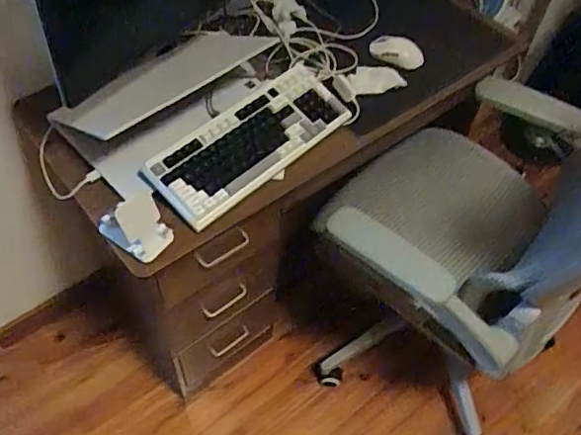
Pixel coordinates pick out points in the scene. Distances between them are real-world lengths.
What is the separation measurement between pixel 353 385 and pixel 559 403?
1.762 ft

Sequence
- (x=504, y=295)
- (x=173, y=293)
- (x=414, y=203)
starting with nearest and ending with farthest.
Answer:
(x=504, y=295) → (x=173, y=293) → (x=414, y=203)

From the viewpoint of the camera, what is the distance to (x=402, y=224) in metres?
1.380

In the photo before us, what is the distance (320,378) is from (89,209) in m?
0.762

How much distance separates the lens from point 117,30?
2.746ft

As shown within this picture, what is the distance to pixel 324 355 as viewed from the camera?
145.9cm

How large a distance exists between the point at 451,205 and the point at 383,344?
39.3cm

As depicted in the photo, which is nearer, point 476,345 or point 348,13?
point 476,345

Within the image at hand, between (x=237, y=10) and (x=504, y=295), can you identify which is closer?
(x=504, y=295)

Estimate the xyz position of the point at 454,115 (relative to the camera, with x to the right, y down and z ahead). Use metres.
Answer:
(0.379, -0.237, 1.296)

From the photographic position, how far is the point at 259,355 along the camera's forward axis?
1472 millimetres

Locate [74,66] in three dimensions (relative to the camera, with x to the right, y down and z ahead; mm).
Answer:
(-363, -254, 940)

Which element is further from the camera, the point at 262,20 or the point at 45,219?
the point at 45,219

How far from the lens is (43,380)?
1.460 metres

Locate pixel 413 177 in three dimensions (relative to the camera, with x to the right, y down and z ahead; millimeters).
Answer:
(298, -97, 1355)

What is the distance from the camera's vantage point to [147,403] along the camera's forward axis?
1430 mm

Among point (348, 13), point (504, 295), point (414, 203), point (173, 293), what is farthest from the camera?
point (414, 203)

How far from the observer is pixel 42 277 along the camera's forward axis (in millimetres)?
1441

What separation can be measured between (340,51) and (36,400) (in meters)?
1.146

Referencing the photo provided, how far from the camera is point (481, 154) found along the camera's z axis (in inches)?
52.23

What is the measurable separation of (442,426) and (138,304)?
33.06 inches

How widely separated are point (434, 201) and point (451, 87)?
342 millimetres

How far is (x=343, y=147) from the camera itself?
1026 millimetres
